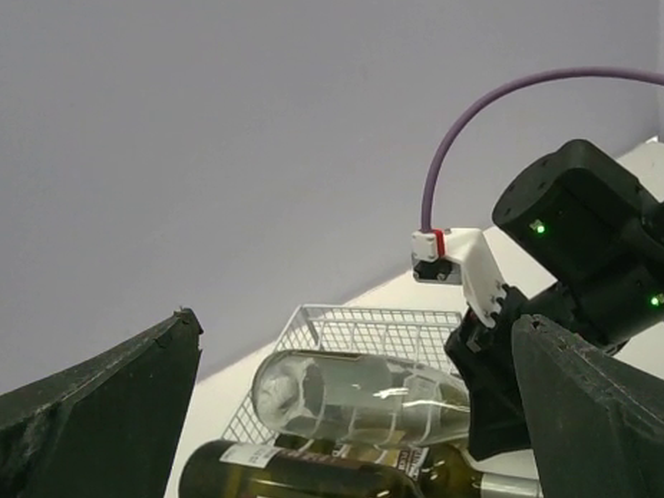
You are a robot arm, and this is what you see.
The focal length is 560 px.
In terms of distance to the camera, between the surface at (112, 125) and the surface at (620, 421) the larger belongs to the surface at (112, 125).
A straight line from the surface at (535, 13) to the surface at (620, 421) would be 87.1 cm long.
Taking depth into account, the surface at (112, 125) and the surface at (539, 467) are 66.3 cm apart.
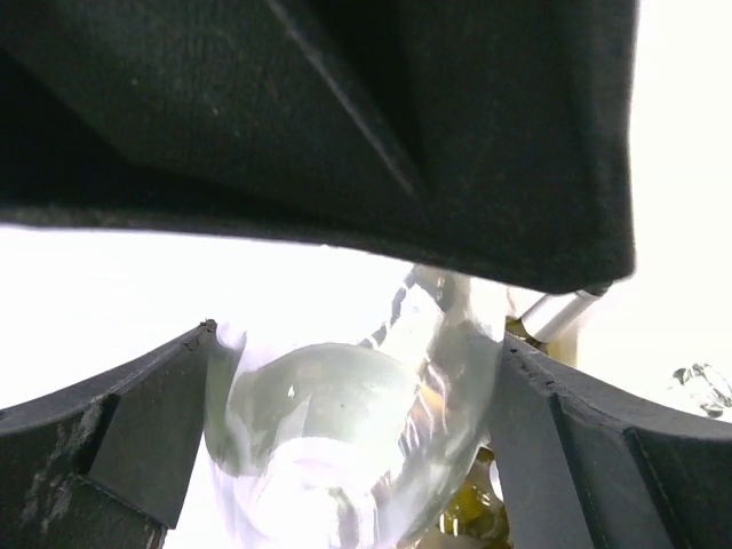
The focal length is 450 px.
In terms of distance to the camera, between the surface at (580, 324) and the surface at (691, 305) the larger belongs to the surface at (580, 324).
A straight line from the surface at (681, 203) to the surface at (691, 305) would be 6.9 cm long.
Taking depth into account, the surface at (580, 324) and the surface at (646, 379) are 6.3 cm apart.
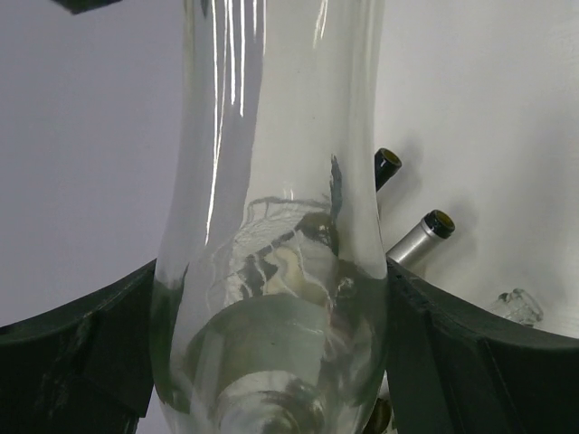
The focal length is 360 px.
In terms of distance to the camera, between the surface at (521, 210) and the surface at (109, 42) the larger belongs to the surface at (109, 42).
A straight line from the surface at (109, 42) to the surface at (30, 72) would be 12.4 cm long.
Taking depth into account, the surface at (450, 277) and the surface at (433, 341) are 30.3 cm apart.
